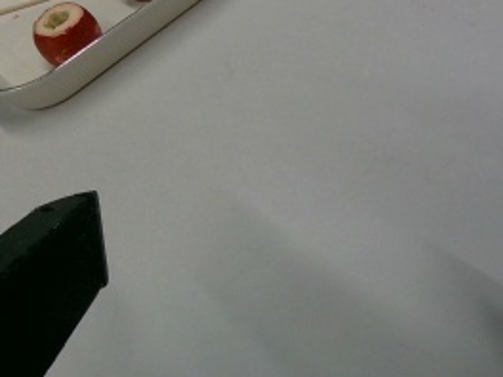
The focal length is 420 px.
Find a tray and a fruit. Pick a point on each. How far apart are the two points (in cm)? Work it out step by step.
Tray: pixel (6, 61), depth ≈ 21.8 cm
Fruit: pixel (67, 31), depth ≈ 18.5 cm
Gap in the image plane ≈ 4.8 cm
Depth gap = 21.8 - 18.5 = 3.3 cm
Total distance = √(gap in the image plane² + depth gap²) = √(4.8² + 3.3²) = 5.8 cm
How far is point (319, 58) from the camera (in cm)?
17.2
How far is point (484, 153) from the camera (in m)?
0.130
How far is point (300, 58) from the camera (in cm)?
17.4
